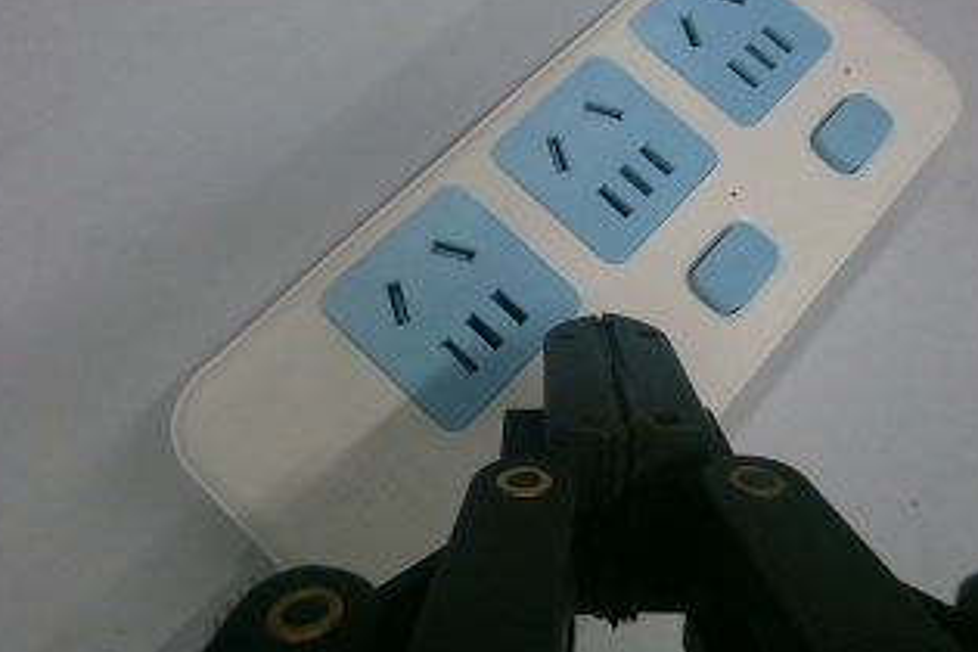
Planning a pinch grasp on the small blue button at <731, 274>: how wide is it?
11 mm
